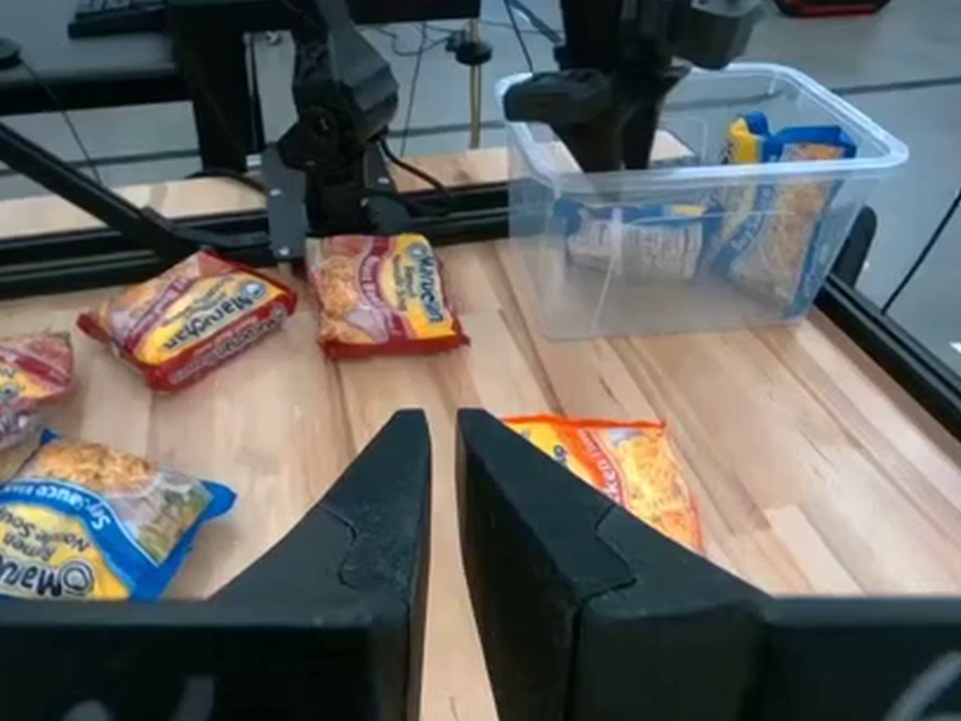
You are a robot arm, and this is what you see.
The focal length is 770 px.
Operator: Is the blue-and-yellow noodle packet at [81, 528]'s pixel column index in the image lower than the orange packet at [613, 453]'s?
[A] yes [B] no
Robot: A
Operator: Would pulling the blue-and-yellow noodle packet at [81, 528] to the right bring it closer to the centre of the photo?
[A] no [B] yes
Robot: B
